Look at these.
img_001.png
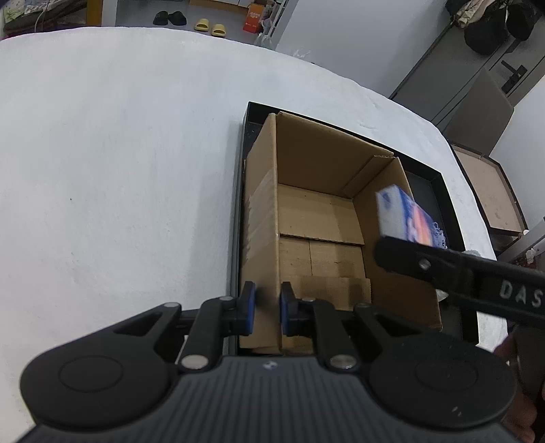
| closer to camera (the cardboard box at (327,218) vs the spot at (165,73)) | The cardboard box at (327,218). |
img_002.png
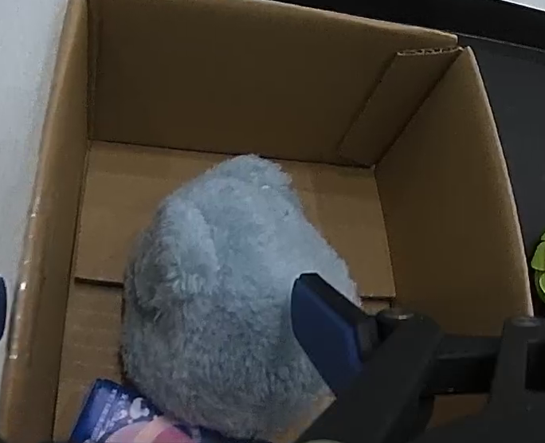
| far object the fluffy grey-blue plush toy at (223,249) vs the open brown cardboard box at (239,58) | The open brown cardboard box. |
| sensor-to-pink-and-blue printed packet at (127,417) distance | 18.4 cm. |
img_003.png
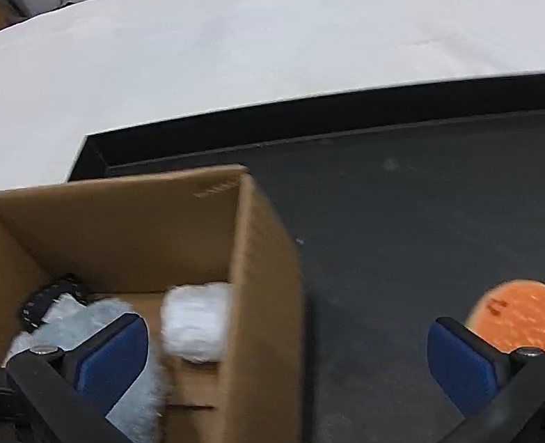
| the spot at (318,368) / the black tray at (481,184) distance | 14.2 cm. |
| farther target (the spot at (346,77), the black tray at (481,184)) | The spot at (346,77). |
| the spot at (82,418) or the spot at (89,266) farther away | The spot at (89,266). |
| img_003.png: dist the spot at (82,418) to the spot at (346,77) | 35.5 cm. |
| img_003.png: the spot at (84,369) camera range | 10.7 cm. |
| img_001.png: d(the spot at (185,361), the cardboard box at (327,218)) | 22.7 cm. |
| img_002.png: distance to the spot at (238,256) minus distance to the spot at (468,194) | -3.7 cm. |
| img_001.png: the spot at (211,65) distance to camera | 39.4 cm. |
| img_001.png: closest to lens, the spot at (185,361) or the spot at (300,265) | The spot at (185,361). |
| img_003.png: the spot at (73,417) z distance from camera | 7.6 cm. |
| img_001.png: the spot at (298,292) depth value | 21.6 cm. |
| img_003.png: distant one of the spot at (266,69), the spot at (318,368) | The spot at (266,69). |
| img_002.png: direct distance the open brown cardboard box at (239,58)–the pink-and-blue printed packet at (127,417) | 13.0 cm. |
